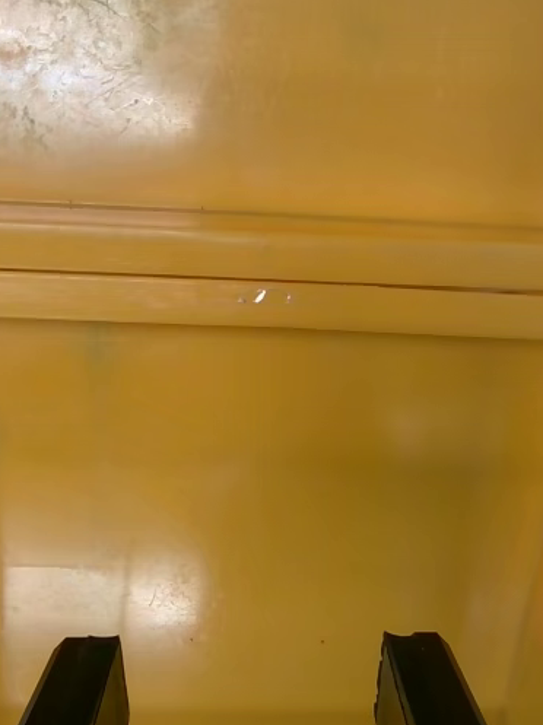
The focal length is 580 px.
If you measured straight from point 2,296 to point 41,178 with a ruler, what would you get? The distance of point 2,296 from point 41,178 is about 7.5 cm.
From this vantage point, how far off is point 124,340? Point 124,340 appears at a camera distance of 25.4 cm.
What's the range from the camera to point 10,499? The distance from the camera to point 10,499 is 26.9 cm.
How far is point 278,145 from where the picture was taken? Judging by eye, point 278,145 is 23.7 cm from the camera.
